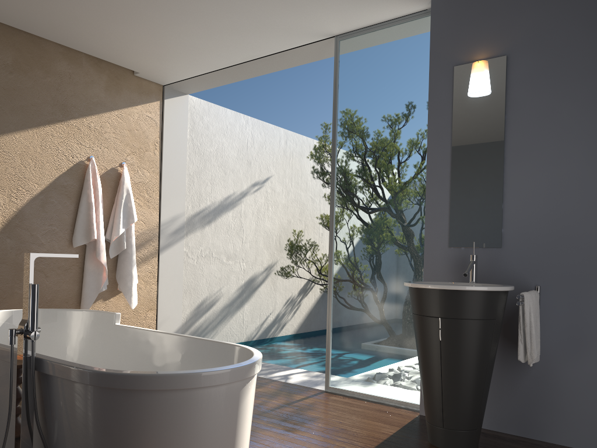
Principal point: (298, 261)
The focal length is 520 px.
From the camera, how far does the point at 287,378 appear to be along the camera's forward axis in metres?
4.79

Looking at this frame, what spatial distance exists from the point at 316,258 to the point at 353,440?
437cm

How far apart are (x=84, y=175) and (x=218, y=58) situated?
5.65 ft

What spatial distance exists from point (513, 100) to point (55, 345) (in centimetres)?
347

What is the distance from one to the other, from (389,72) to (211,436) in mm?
3135

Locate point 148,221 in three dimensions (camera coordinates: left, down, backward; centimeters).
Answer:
(164, -43, -562)

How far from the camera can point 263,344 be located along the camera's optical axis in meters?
7.01

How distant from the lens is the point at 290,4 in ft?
12.6

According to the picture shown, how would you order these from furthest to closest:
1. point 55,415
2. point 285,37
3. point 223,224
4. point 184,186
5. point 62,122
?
point 223,224 → point 184,186 → point 62,122 → point 285,37 → point 55,415

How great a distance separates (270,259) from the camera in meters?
7.26

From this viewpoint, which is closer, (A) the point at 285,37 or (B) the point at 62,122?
(A) the point at 285,37

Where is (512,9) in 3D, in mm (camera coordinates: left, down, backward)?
(-1408, -1658, -3389)

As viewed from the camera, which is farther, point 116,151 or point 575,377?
point 116,151

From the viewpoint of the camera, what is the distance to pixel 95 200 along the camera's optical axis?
16.4 feet

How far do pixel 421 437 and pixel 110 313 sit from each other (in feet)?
7.08

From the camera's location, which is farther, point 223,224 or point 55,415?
point 223,224

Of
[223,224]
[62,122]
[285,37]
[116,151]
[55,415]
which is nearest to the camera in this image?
[55,415]

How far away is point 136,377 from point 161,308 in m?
3.94

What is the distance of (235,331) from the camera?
674 cm

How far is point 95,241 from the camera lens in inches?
198

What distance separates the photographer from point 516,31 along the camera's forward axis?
3372 millimetres

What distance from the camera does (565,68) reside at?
10.5 feet

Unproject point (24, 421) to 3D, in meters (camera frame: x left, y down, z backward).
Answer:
(1.17, 0.68, -2.20)
